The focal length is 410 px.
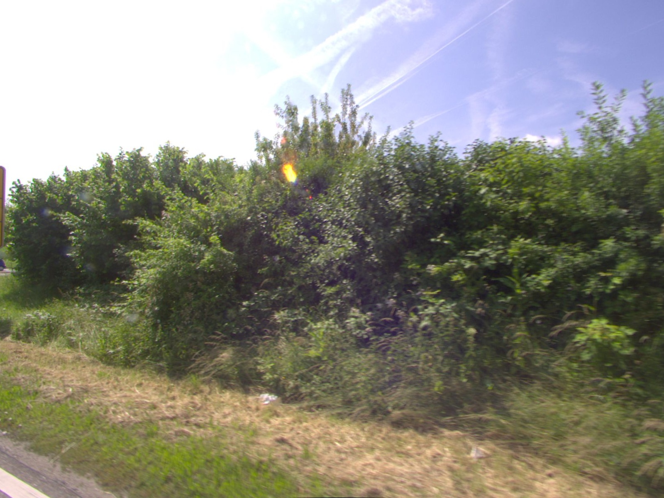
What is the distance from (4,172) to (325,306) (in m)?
12.4

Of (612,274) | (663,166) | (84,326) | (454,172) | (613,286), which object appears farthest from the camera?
(84,326)

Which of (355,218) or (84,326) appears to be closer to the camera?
(355,218)

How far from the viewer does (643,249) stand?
506 centimetres

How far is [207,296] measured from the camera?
23.8 feet

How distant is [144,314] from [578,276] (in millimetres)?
8005

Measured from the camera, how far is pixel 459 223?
6.65m

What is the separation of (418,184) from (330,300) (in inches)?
92.9

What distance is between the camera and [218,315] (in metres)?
7.40

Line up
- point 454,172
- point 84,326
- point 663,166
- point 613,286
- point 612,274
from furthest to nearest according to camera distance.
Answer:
1. point 84,326
2. point 454,172
3. point 612,274
4. point 613,286
5. point 663,166

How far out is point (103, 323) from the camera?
896cm

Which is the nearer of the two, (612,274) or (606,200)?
(612,274)

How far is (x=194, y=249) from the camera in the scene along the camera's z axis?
7565 millimetres

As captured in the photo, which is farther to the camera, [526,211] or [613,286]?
[526,211]

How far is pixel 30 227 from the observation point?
597 inches

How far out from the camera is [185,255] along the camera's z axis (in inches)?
294

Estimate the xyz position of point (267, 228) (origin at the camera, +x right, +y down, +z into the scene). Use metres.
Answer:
(-1.37, -0.41, 8.71)

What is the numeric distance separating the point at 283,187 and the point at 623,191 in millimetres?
6328

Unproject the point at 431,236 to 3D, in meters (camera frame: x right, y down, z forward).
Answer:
(1.59, -0.19, 6.48)

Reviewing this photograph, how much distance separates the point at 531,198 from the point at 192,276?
20.2 feet

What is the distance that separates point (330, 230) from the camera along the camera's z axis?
6.97 metres

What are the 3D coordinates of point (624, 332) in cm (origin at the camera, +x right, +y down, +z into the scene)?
(311, 85, 428)

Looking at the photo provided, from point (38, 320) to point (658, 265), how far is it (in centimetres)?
1278
